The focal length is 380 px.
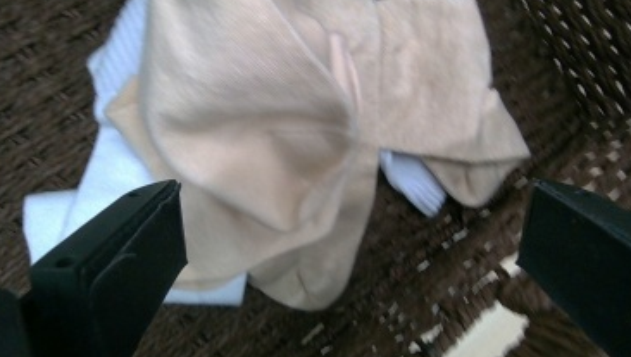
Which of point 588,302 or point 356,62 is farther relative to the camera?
point 356,62

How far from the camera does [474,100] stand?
0.186 m

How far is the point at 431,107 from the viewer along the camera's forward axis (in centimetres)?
19.1

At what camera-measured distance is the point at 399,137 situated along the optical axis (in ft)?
0.629

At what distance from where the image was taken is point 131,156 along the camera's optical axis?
16.3 centimetres

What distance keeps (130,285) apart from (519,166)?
22.7 cm

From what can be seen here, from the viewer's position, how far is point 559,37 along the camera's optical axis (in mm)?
220

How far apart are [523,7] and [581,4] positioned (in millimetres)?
35

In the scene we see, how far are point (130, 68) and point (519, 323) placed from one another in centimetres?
18.5

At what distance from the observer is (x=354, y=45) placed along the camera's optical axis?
0.169 m

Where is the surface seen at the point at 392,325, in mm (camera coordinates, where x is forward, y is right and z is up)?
(177, 36, -69)

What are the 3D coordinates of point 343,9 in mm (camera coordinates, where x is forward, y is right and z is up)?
(166, 13, 76)

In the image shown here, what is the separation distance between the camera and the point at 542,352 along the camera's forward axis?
0.425ft

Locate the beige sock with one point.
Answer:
[278,111]

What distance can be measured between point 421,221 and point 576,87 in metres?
0.134

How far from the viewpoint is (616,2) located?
0.607 ft

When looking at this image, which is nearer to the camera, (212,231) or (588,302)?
(588,302)

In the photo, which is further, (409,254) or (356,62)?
(409,254)
